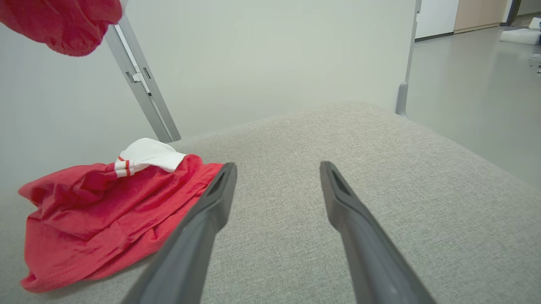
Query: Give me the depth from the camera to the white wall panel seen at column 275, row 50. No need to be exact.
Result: 701 mm
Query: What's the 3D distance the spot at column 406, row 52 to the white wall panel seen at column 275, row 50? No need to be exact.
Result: 529 mm
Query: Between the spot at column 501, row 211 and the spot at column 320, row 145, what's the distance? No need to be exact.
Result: 215 mm
